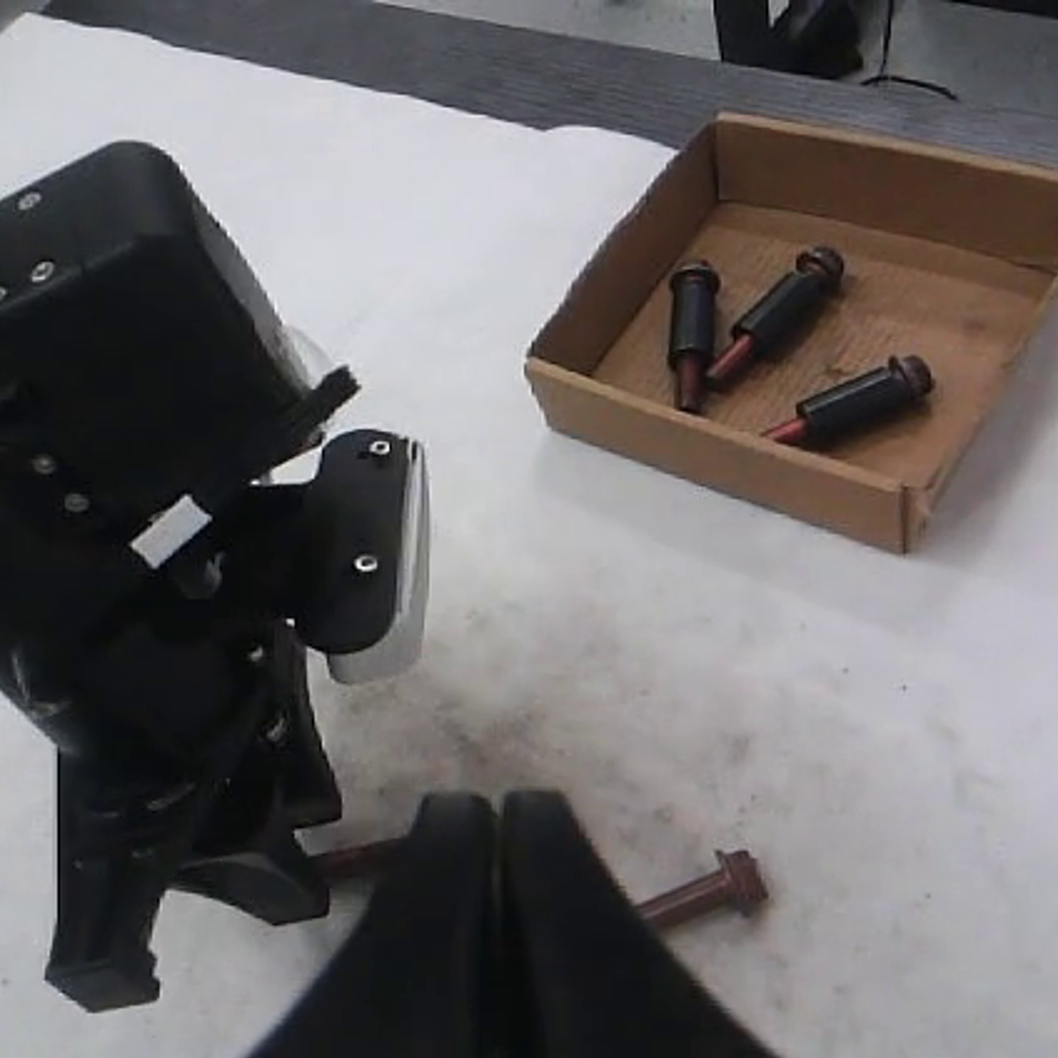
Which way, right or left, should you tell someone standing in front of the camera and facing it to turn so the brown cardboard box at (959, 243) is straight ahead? left
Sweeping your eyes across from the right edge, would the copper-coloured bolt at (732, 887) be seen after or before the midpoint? before
